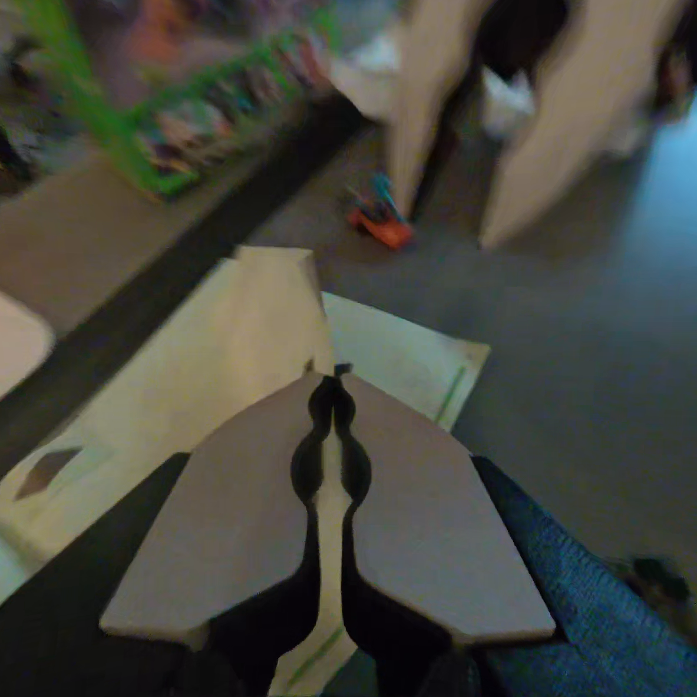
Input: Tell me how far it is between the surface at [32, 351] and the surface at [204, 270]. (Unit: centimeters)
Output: About 11.3 cm apart.
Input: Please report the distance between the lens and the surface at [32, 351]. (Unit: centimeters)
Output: The depth is 27.8 cm.
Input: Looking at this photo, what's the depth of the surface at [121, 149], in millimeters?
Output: That's 344 mm.
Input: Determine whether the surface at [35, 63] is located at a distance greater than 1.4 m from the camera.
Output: yep
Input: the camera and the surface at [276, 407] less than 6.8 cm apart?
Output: nope
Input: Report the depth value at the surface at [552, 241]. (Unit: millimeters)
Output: Close to 317 mm.
